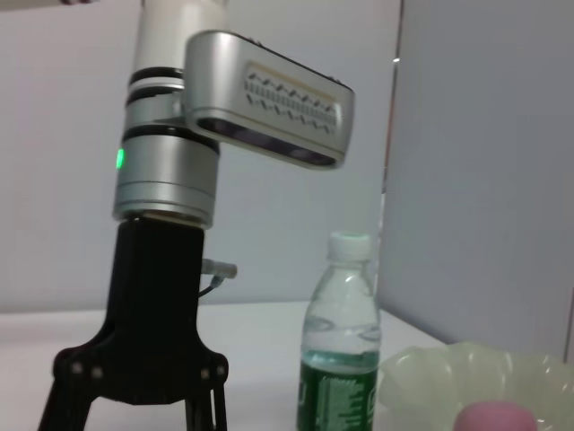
straight-line distance the pale green fruit plate at (448, 372) to the pink peach at (495, 417): 114 mm
the bottle at (341, 341) distance from viewpoint: 388 mm
the pink peach at (495, 417) depth from viewpoint: 413 mm
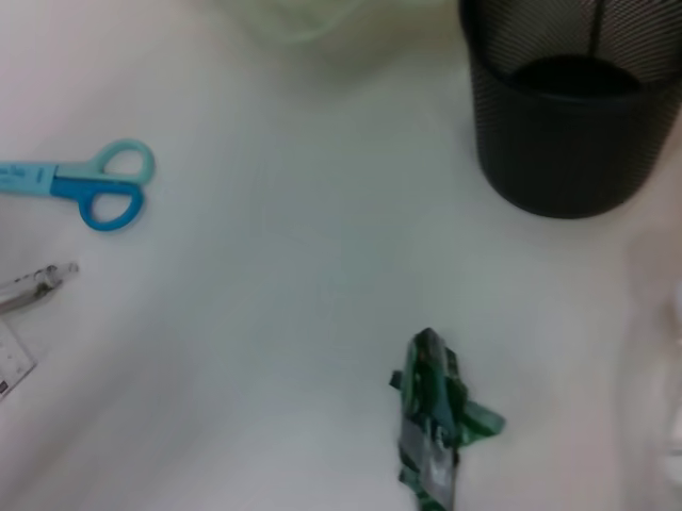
straight-line distance pixel (604, 32) to the scissors at (91, 186): 263 mm
the scissors at (91, 186) distance from viewpoint: 345 mm
pixel (604, 32) depth from viewpoint: 283 mm
